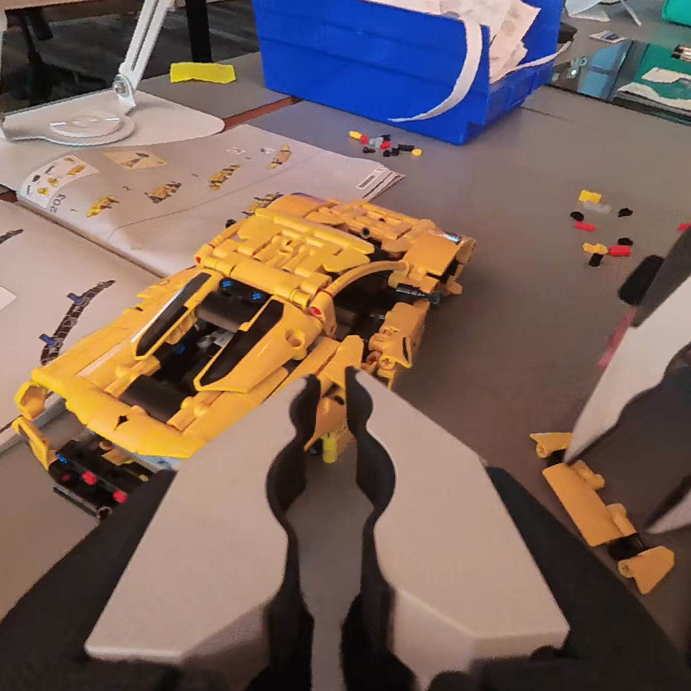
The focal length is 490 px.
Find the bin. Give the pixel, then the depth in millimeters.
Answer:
[361, 54], 556 millimeters

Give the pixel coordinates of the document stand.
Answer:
[72, 123]

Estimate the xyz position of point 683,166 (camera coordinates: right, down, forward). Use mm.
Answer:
(353, -177, 554)

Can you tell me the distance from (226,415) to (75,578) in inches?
4.43

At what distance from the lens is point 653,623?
0.205 ft

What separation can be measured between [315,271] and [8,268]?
0.20 metres

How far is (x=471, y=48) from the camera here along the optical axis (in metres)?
0.47

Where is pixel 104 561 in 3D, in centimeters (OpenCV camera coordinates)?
(-3.8, 3.4, 7.1)

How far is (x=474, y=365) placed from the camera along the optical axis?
0.947 feet

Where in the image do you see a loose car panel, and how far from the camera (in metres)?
[594,513], 0.206 metres

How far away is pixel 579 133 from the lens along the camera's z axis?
609mm

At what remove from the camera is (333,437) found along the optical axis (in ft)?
0.70

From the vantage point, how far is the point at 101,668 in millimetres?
55

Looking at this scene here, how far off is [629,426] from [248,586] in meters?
0.26

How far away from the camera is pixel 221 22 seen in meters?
3.76

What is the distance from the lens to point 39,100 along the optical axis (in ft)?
7.21
